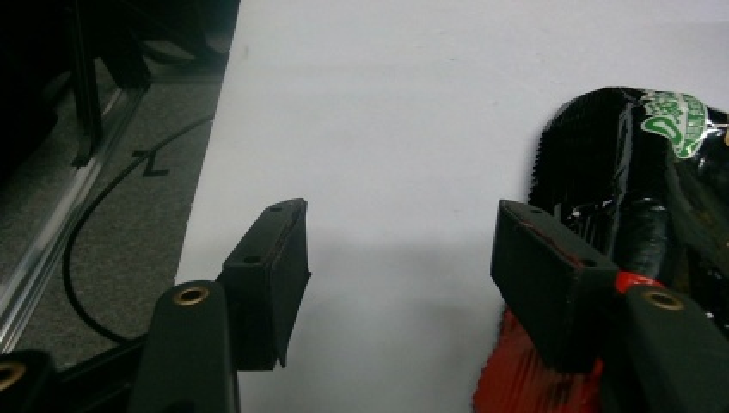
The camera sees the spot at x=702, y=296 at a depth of 9.0 cm.
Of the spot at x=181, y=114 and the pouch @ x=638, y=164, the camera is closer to the pouch @ x=638, y=164.
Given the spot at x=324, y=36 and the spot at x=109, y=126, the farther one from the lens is the spot at x=109, y=126.
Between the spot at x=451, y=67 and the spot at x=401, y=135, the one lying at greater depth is the spot at x=451, y=67.
